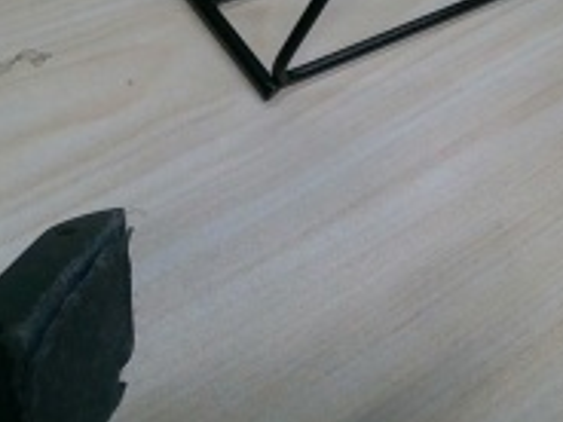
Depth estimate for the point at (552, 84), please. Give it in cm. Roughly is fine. 18cm.
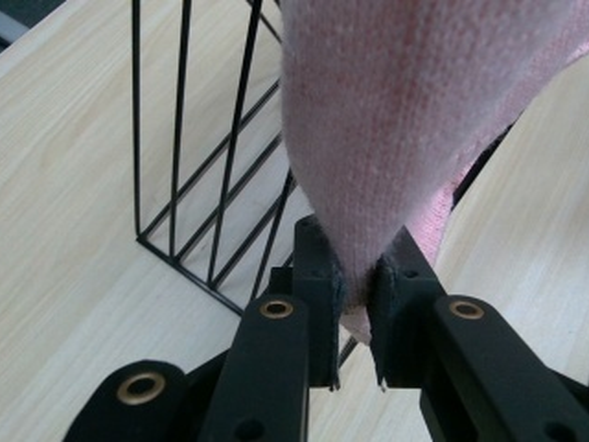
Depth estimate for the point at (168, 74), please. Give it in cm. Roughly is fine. 34cm.
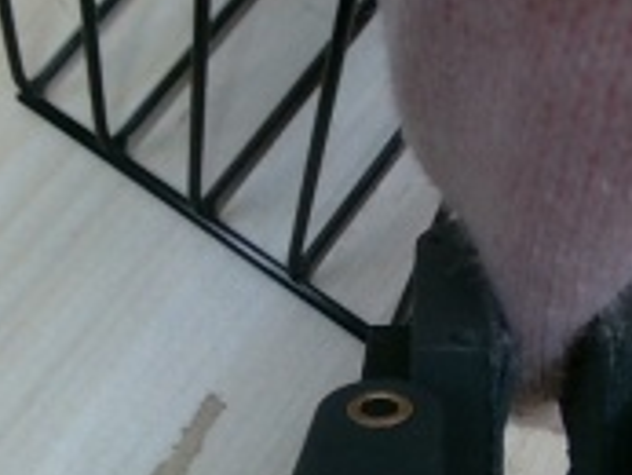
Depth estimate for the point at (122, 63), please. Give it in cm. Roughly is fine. 24cm.
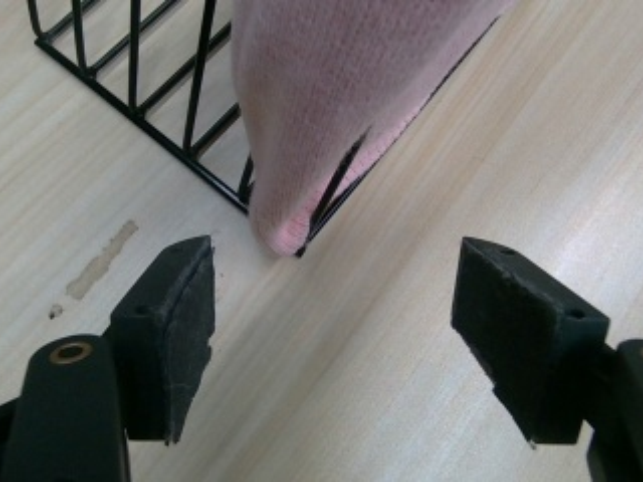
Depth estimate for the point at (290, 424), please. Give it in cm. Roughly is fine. 17cm.
